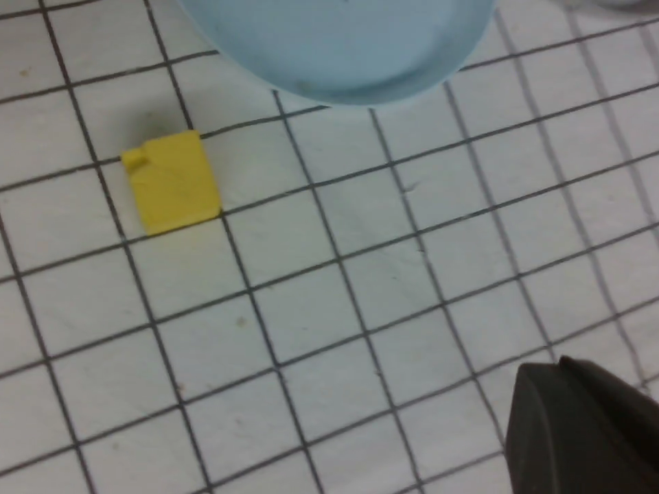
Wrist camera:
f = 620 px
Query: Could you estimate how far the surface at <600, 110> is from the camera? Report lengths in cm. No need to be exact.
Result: 41
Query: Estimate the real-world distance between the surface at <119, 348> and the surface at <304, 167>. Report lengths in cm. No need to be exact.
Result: 13
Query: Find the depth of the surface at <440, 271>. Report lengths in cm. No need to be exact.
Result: 35
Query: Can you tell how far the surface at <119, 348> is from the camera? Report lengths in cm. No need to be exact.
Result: 29
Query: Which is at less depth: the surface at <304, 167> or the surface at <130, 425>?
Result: surface at <130, 425>
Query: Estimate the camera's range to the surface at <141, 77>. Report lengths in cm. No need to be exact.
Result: 33
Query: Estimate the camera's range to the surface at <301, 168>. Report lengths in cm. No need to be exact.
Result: 34
